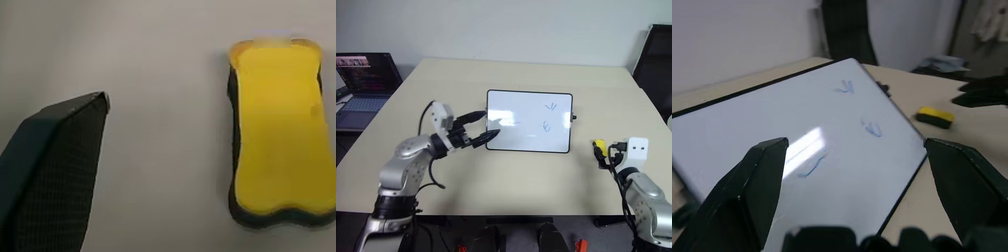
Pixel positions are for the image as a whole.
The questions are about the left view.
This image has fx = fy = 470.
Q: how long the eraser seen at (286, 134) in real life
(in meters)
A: I make the eraser seen at (286, 134) about 0.069 meters.
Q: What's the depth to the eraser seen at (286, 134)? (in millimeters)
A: Maybe 163 millimeters.
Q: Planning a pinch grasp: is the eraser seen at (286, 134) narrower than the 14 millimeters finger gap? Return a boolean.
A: False
